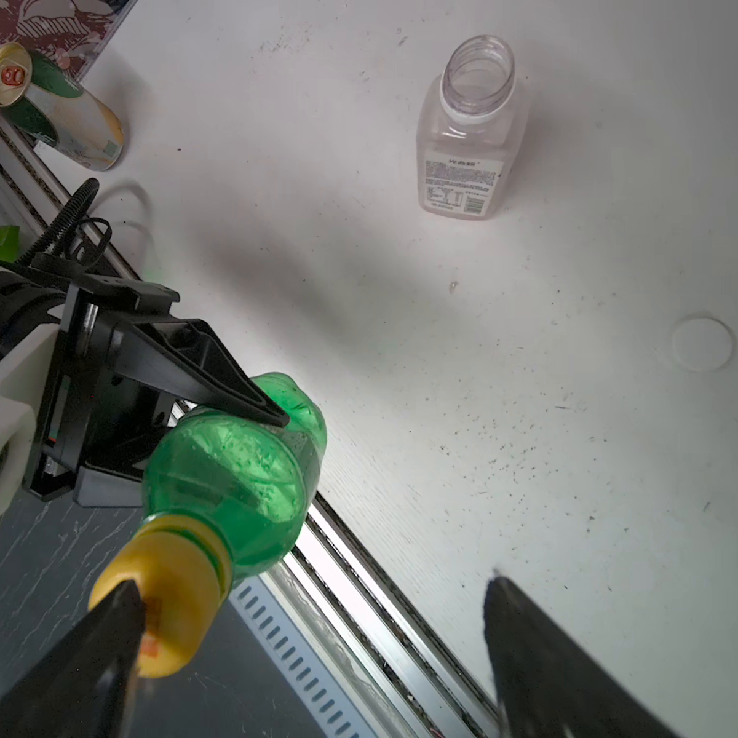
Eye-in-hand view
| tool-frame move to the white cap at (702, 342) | 30.0 cm to the right; 4.2 cm down; 23.5 cm forward |
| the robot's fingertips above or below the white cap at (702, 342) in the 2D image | below |
